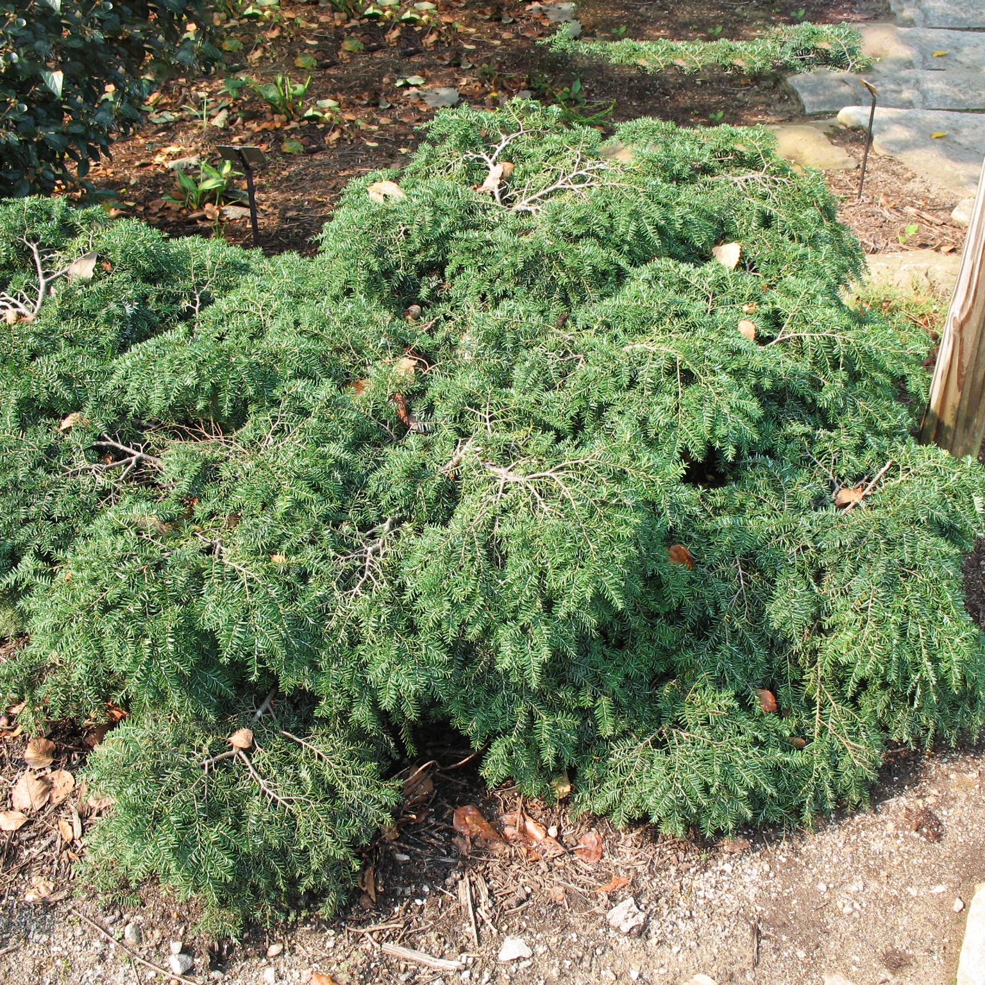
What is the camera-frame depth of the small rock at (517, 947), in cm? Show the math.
Edge pixels: (498, 952), (532, 952)
Physical size across the line of sight ~ 9.2 cm
Size in the image = 532 - 498 = 34 px
Focal length ~ 880 px
Distance = focal length * physical size / size in the image = 880 * 9.2 / 34 = 238.1 cm
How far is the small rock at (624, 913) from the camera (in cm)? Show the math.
Edge pixels: (611, 925), (637, 906)
Physical size across the line of sight ~ 9.0 cm
Size in the image = sqrt((637 - 611)**2 + (925 - 906)**2) = 32 px
Distance = focal length * physical size / size in the image = 880 * 9.0 / 32 = 247.5 cm
